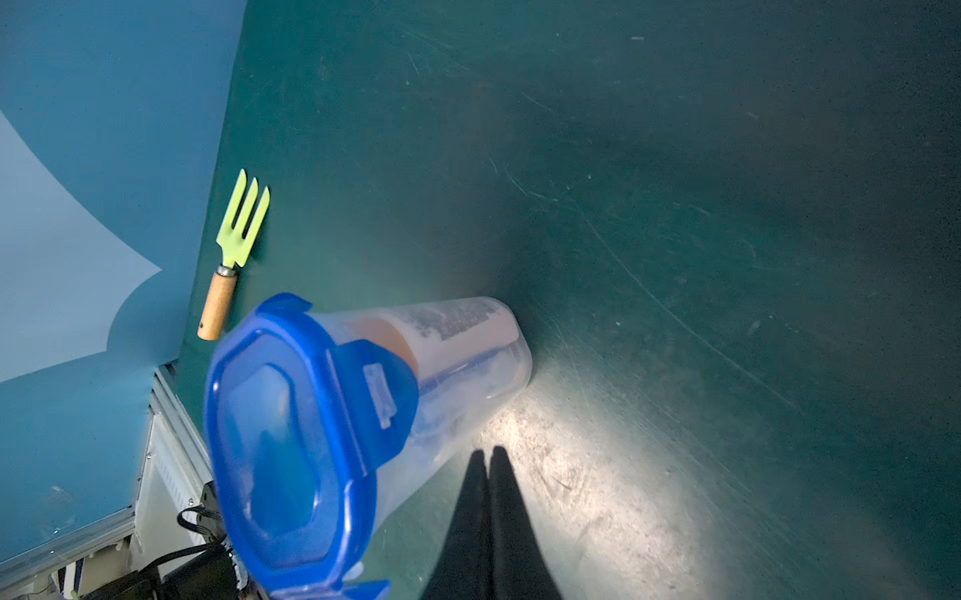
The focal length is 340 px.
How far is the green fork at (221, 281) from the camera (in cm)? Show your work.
True span ≈ 19.1 cm
Edge pixels: (201, 338), (257, 180)
Span in the image = √((257 - 201)² + (338 - 180)²) = 168 px
Depth = focal length × true span / span in the image = 340 × 19.1 / 168 = 38.7 cm
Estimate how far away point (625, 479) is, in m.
0.193
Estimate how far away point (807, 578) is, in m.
0.155
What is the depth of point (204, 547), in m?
0.388
